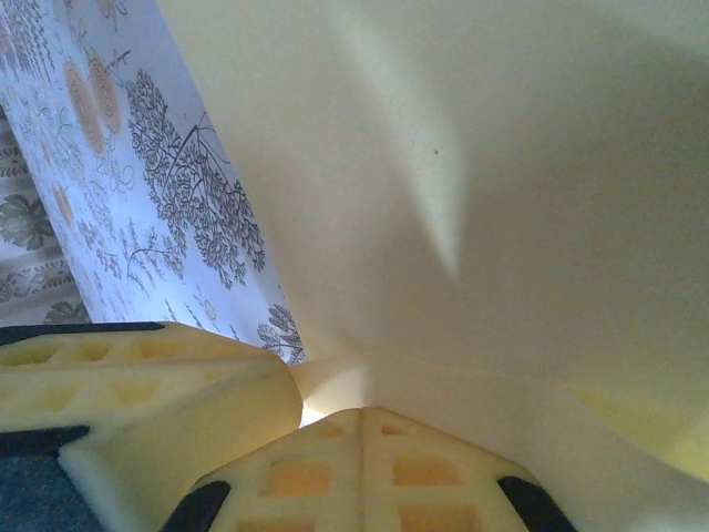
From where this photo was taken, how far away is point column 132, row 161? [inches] 6.4 in
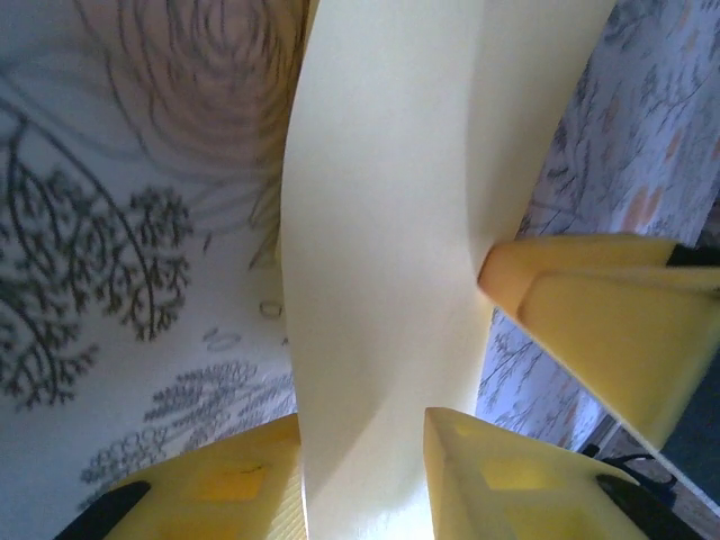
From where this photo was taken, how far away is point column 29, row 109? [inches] 1.9 in
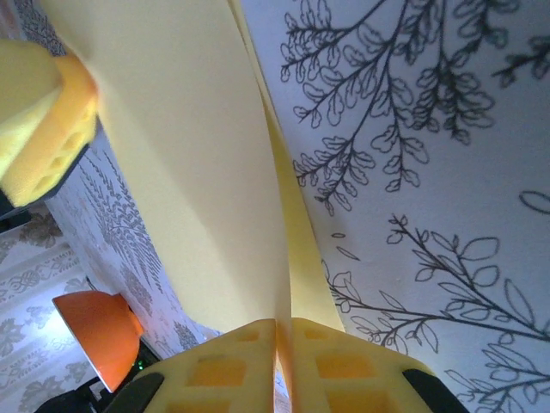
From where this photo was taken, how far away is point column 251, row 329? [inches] 3.2 in
